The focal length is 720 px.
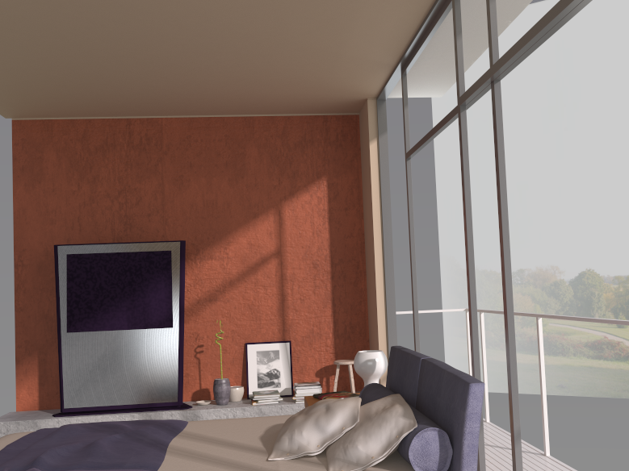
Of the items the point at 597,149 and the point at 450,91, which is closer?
the point at 597,149

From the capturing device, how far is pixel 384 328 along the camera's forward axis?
678 centimetres

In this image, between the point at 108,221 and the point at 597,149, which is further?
the point at 597,149

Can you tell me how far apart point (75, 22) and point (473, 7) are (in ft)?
8.66

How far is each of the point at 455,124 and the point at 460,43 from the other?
21035 mm

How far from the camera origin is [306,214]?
739 centimetres

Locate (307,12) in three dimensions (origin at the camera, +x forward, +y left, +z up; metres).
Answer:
(4.75, 0.05, 1.47)

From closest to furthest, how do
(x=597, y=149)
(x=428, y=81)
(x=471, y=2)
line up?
(x=471, y=2) < (x=428, y=81) < (x=597, y=149)

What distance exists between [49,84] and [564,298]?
19364mm

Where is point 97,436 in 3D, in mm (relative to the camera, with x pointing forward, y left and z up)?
(3794, 1142, -1061)

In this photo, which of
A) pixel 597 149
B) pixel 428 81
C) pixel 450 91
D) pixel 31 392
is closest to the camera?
pixel 428 81

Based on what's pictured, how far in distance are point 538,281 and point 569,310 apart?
1.34 metres

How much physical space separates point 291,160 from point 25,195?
2657mm

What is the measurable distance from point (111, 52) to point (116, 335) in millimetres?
2663

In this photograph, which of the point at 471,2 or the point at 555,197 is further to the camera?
the point at 555,197

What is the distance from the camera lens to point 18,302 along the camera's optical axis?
710 cm

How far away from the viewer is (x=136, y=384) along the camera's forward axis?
6.67m

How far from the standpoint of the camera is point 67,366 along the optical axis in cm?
665

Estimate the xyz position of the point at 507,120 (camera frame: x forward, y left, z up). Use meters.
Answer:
(23.63, -6.41, 3.82)

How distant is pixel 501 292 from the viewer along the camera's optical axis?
23497mm

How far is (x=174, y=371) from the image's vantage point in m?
6.71

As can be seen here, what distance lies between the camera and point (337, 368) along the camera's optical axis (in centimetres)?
706

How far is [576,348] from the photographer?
22.1 metres
